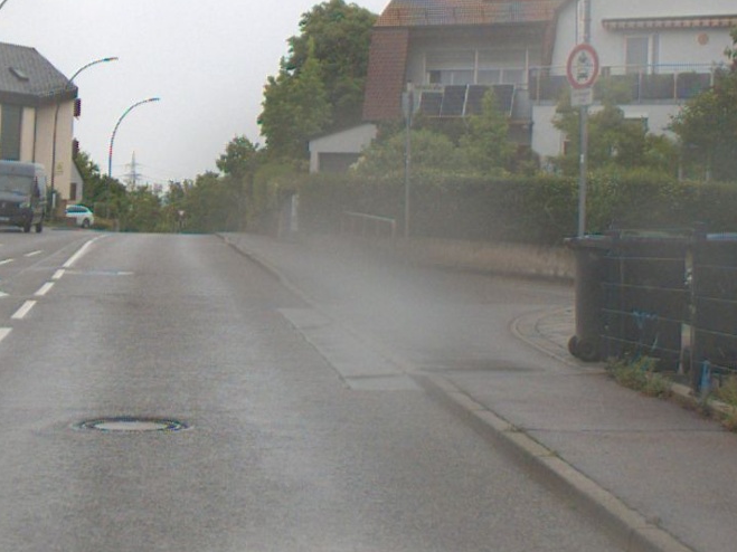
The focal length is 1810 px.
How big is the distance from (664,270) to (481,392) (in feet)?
5.38

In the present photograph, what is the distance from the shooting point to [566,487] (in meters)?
9.27

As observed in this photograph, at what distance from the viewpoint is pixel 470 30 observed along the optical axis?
206 feet

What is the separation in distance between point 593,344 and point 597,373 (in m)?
2.07

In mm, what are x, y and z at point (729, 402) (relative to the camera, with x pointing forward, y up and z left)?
(11484, -738, -2214)

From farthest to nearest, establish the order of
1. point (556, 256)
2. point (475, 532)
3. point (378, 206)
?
point (378, 206) → point (556, 256) → point (475, 532)

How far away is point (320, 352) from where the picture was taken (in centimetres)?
1639

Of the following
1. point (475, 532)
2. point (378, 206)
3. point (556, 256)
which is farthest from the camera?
point (378, 206)

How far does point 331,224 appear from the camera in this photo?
43616 mm

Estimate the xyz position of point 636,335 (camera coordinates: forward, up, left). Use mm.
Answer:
(14021, -422, -2022)

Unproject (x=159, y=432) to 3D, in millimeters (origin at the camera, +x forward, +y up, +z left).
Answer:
(10866, -902, 1257)

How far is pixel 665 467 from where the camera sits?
949 centimetres

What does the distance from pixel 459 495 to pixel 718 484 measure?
125 centimetres

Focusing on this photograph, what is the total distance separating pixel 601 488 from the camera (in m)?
8.88

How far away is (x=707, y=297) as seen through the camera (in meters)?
12.3

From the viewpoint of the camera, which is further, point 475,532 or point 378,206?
point 378,206

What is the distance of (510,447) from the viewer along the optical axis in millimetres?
10792

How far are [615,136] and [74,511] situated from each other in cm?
3925

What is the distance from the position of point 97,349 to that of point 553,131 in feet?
136

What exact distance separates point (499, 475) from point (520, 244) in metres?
29.5

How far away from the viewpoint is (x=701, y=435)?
35.2 ft

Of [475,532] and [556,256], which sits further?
[556,256]
